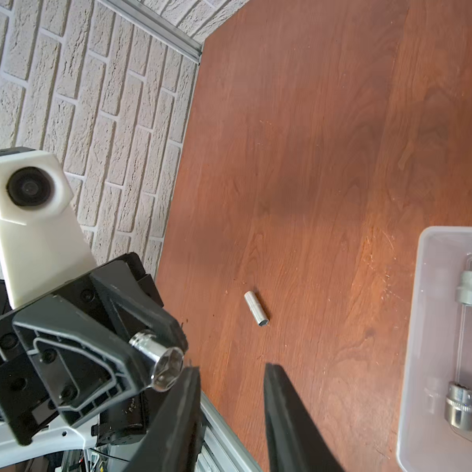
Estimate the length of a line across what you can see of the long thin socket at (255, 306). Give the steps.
Actual size ≈ 5.0 cm
Edge pixels: (248, 291), (264, 325)
Apparent size = sqrt((264 - 248)^2 + (325 - 291)^2) = 38 px
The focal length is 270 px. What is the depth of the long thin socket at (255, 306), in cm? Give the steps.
Distance from the camera = focal length * actual size / apparent size = 270 * 5.0 / 38 = 35.5 cm
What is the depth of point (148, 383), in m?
0.116
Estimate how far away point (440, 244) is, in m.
0.180
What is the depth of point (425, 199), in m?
0.237
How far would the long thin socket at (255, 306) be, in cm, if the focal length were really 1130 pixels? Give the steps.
Distance from the camera = focal length * actual size / apparent size = 1130 * 5.0 / 38 = 148.7 cm
